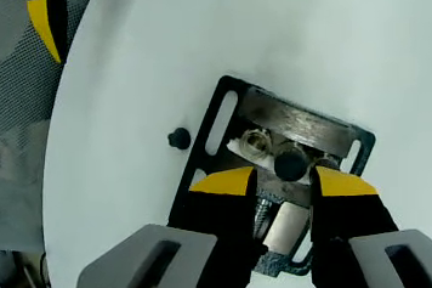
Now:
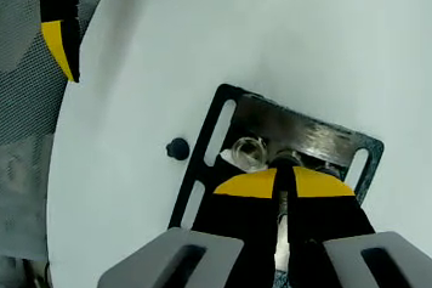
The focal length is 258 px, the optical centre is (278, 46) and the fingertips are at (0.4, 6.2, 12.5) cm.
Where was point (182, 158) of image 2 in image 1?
[184, 148]
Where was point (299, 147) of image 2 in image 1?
[300, 139]
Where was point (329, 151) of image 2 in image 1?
[328, 142]
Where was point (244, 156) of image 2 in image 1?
[250, 147]
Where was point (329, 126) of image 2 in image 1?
[328, 120]
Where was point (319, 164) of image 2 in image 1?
[320, 155]
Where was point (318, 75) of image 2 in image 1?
[316, 70]
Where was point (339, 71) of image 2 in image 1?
[336, 66]
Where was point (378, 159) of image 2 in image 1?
[369, 150]
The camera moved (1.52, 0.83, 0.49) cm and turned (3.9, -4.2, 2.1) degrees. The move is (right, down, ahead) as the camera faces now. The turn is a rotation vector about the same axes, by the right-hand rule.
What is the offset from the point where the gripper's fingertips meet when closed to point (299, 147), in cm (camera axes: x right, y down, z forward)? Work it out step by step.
Same point in image 1: (300, 139)
Lens distortion: small
Without the rotation = (300, 139) rotated by (-3.9, 4.2, -2.1) degrees = (324, 159)
Disparity in x = 324 - 299 = 25 px
Pixels from centre = 324 - 278 = 46 px
Depth = (focal length · move right - pixels from centre · move ahead) / disparity = (258 · 1.52 - 46 · 0.49) / 25 = (392.16 - 22.54) / 25 = 369.62 / 25 = 14.8 cm
Right of the camera ≈ 1.3 cm
Down from the camera ≈ 6.1 cm
Offset = (right, down, depth) - fingertips = (1.3, 6.1, 14.8) - (0.4, 6.2, 12.5) = (0.9, -0.1, 2.3) cm
If I closed now, would that point be between the fingertips? no
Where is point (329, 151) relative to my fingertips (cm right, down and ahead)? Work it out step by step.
Same point in image 1: (328, 142)
Lens distortion: large, but it has little effect on this depth
Without the rotation = (328, 142) rotated by (-3.9, 4.2, -2.1) degrees = (354, 162)
Disparity in x = 354 - 329 = 25 px
Pixels from centre = 354 - 278 = 76 px
Depth = (focal length · move right - pixels from centre · move ahead) / disparity = (258 · 1.52 - 76 · 0.49) / 25 = (392.16 - 37.24) / 25 = 354.92 / 25 = 14.2 cm
Right of the camera ≈ 3.0 cm
Down from the camera ≈ 6.2 cm
Offset = (right, down, depth) - fingertips = (3.0, 6.2, 14.2) - (0.4, 6.2, 12.5) = (2.6, 0.0, 1.7) cm
If I closed now, would that point be between the fingertips? no
